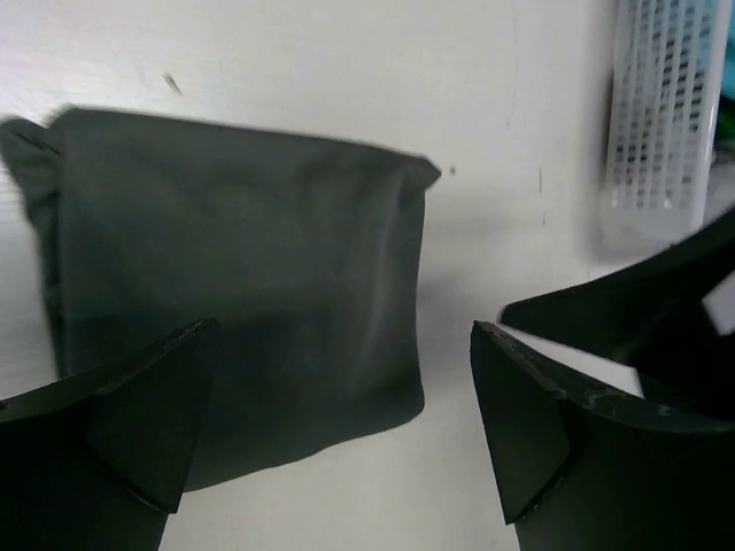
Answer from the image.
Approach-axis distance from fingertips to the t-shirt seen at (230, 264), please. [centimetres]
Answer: 9.0 cm or so.
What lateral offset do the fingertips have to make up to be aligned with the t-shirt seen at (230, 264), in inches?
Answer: Maybe 2.7 in to the left.
